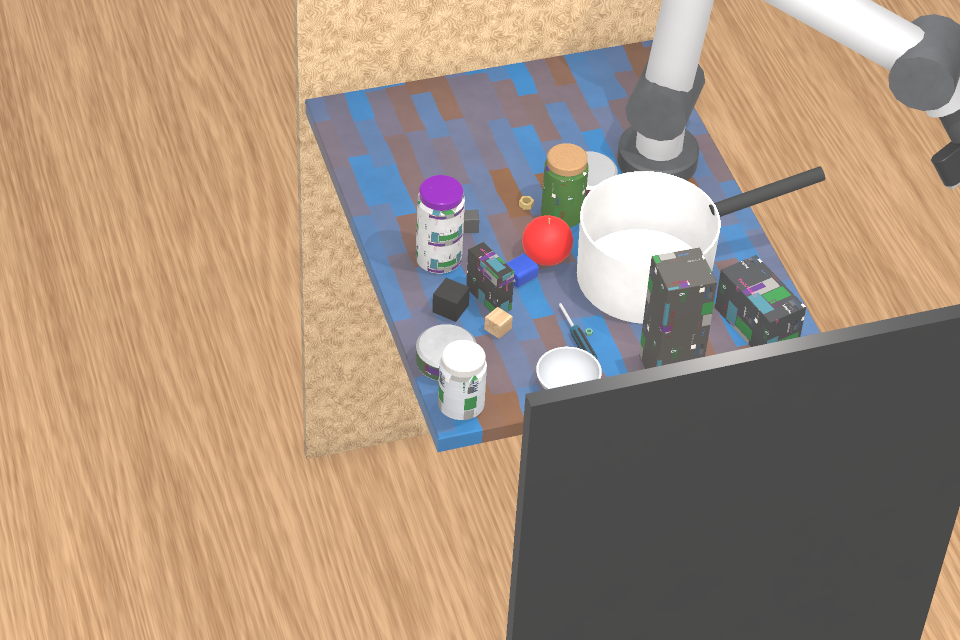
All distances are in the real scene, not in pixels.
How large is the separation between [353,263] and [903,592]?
3.983 feet

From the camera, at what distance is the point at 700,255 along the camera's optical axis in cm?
315.2

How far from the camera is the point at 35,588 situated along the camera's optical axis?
4035 millimetres

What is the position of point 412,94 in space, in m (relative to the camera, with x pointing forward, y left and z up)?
(3.659, 0.106, 0.354)

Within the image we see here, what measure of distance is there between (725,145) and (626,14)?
1.222 meters

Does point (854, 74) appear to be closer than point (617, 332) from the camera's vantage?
No

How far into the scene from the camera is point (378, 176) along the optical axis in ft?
11.566

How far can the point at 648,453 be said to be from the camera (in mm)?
2734

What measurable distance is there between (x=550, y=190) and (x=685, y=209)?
199mm

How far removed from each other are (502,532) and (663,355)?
104.1cm

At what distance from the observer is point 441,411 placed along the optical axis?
3194 millimetres

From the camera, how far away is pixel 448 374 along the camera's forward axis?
3135 mm

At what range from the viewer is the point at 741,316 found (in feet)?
10.830

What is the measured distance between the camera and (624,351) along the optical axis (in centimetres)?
329.4

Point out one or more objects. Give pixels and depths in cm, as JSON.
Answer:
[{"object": "box", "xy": [758, 303], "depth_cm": 326.0}, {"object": "jar", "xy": [462, 380], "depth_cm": 313.0}]

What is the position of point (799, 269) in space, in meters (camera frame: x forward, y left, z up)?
(4.653, -0.637, 0.101)

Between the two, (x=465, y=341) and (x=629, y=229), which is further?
(x=629, y=229)

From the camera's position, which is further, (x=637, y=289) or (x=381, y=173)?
(x=381, y=173)
